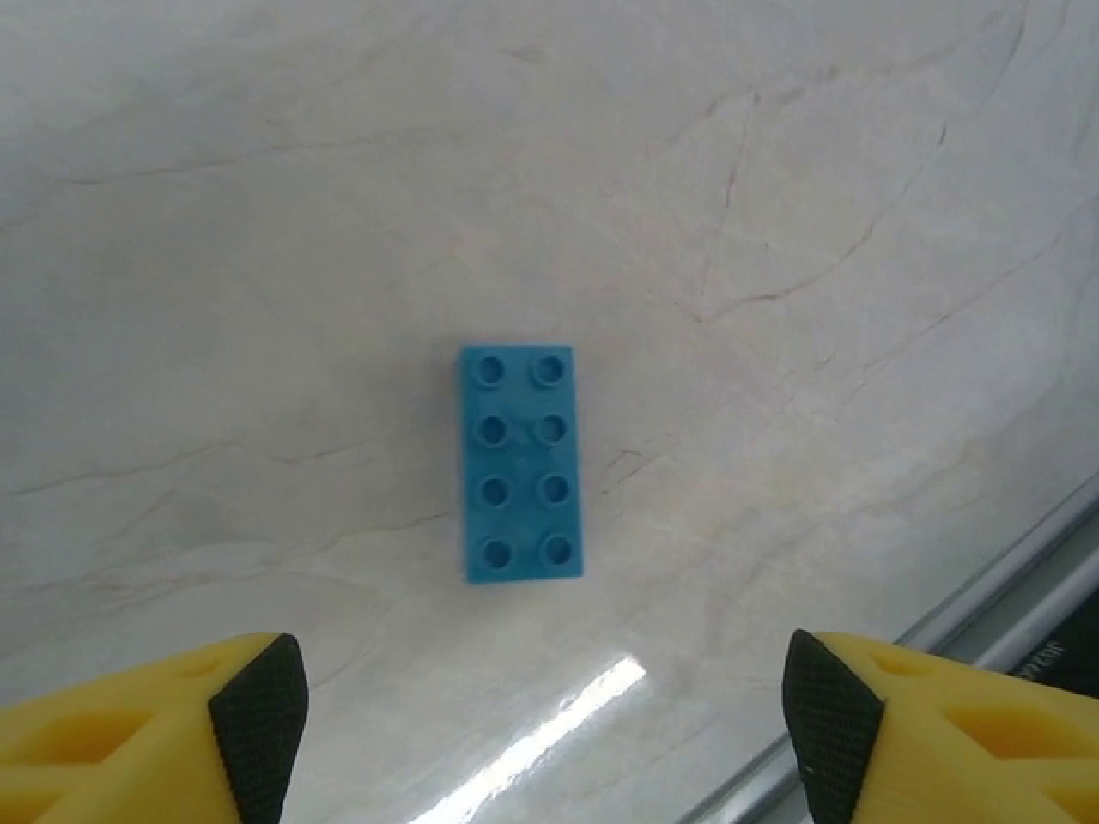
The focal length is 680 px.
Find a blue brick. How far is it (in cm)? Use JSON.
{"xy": [521, 464], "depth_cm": 17.9}
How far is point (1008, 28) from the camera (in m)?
0.26
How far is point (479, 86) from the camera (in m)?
0.21
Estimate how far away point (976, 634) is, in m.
0.22
